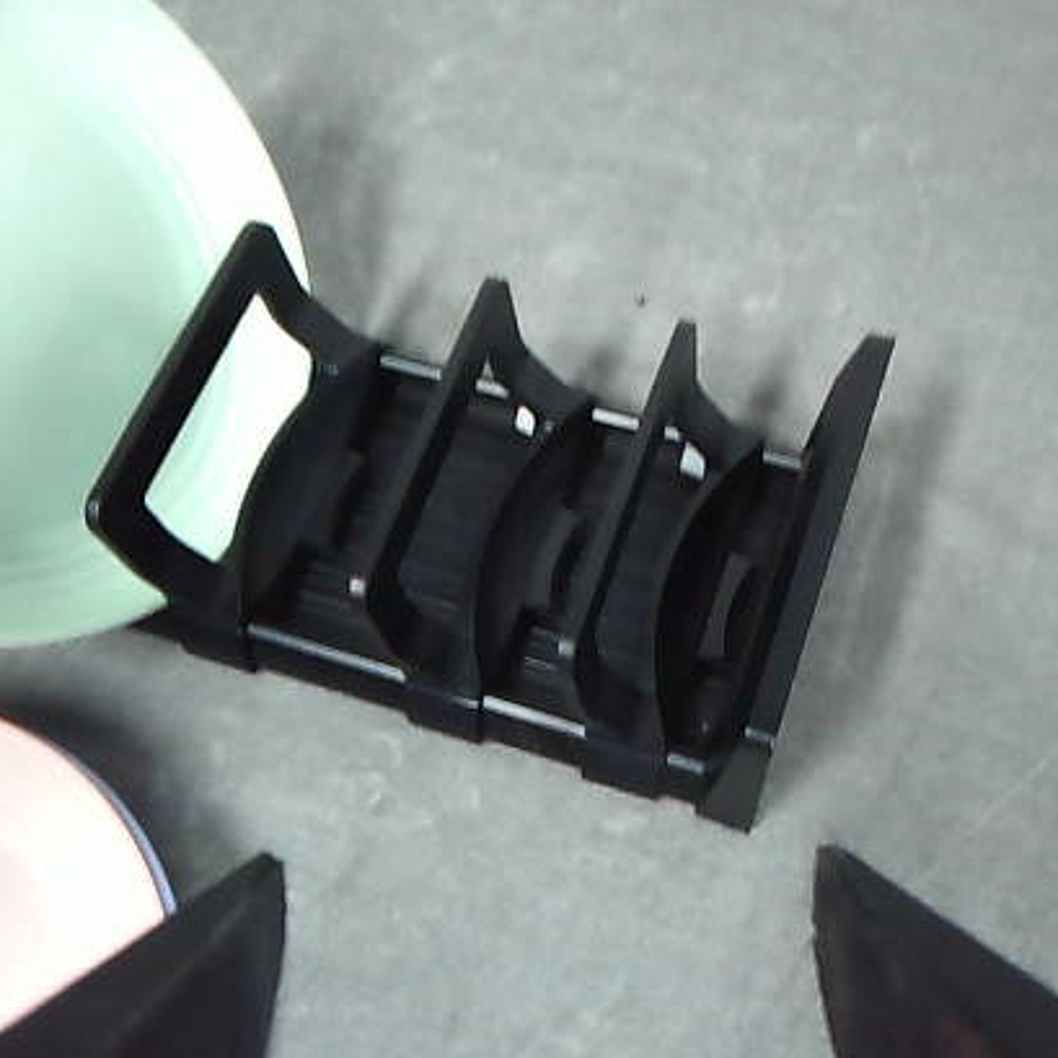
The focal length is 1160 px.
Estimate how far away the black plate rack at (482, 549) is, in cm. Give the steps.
Actual size ≈ 18.3 cm
Edge pixels: (152, 388), (819, 585)
Apparent size = √((819 − 152)² + (585 − 388)²) = 695 px
Distance = focal length × actual size / apparent size = 1160 × 18.3 / 695 = 30.5 cm
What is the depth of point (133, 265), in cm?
36.8
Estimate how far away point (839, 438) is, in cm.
29.7
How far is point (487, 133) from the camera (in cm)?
45.0
